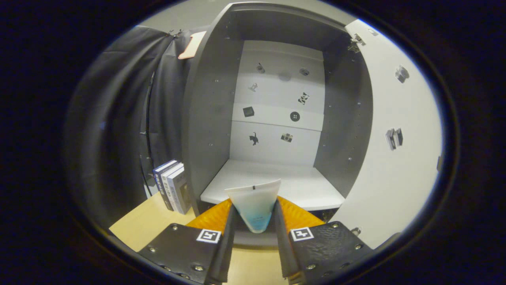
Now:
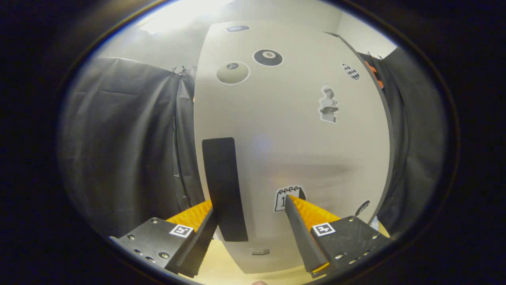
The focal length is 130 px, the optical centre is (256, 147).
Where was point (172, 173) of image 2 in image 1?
[139, 130]
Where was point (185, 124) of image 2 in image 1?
[163, 78]
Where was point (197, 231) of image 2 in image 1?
on the gripper
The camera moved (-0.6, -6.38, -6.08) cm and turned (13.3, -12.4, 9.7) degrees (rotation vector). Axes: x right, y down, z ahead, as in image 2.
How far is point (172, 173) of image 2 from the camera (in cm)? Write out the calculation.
Match in image 1: (139, 130)
Lens distortion: too large to triangulate
Estimated depth ≈ 71.4 cm
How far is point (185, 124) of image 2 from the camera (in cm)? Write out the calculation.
Match in image 1: (163, 78)
Lens distortion: too large to triangulate
Estimated depth ≈ 75.0 cm
